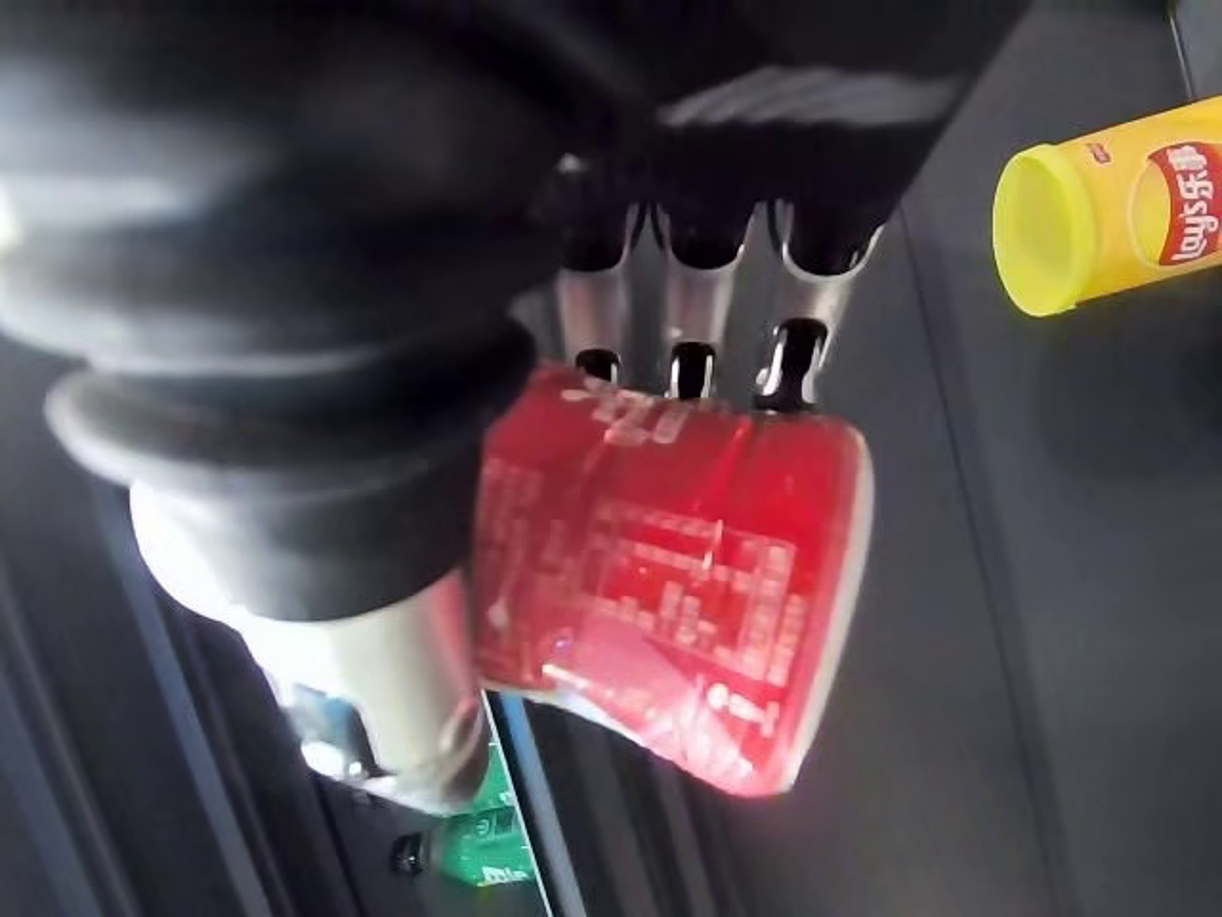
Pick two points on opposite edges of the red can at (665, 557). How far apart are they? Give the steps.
Real size: about 5.8 cm
Endpoints: (633, 737), (694, 401)
Size in the image = sqrt((694 - 633)^2 + (737 - 401)^2) = 341 px
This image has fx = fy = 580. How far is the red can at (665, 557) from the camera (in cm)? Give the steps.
Distance = focal length * real size / size in the image = 580 * 5.8 / 341 = 9.9 cm
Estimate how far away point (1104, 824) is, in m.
0.431
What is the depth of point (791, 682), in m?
0.085
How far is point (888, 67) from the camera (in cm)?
6.3
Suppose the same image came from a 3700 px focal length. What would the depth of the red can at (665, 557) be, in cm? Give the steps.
Distance = focal length * real size / size in the image = 3700 * 5.8 / 341 = 62.9 cm
